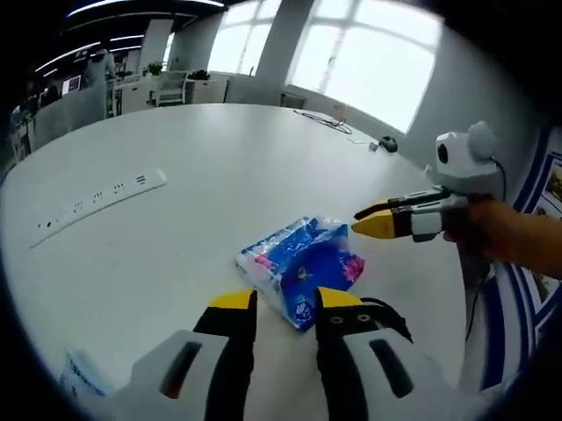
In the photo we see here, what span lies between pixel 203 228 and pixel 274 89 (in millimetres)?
2722

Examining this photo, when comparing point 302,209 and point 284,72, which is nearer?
point 302,209

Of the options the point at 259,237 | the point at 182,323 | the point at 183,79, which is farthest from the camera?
the point at 183,79

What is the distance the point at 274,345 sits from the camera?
0.424 feet

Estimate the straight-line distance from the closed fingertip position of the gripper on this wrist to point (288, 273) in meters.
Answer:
0.036

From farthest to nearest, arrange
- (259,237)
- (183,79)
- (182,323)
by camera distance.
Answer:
(183,79), (259,237), (182,323)

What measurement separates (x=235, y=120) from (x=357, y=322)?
2.219ft

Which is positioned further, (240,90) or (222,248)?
(240,90)

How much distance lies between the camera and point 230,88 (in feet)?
7.673

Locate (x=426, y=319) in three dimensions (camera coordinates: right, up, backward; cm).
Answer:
(20.7, -16.4, -17.5)

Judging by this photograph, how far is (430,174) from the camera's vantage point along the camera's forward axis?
1083 mm

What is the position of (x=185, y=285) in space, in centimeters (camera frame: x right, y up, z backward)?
(-9.6, -7.4, -14.7)

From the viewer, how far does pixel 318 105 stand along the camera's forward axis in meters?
2.049

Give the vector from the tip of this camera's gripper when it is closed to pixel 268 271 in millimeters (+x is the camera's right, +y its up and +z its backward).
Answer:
(-13, -6, -33)

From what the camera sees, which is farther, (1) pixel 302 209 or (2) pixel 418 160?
(2) pixel 418 160

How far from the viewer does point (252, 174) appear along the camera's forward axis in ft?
1.096

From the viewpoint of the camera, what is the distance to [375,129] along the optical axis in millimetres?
1746

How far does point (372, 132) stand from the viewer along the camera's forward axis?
1.777 metres

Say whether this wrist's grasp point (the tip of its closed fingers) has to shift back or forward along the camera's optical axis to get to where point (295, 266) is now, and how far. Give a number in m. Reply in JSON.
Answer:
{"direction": "forward", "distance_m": 0.048}

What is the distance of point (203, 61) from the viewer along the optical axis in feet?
9.846

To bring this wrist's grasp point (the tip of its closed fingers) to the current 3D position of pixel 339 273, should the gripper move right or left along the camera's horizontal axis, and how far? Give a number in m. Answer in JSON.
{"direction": "right", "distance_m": 0.065}

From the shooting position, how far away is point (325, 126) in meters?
0.989

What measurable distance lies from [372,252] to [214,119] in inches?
24.03

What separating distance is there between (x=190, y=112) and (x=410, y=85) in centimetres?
207.6

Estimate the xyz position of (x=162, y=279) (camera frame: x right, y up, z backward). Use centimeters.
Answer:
(-12.1, -6.9, -14.1)

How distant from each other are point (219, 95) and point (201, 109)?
2.650 metres
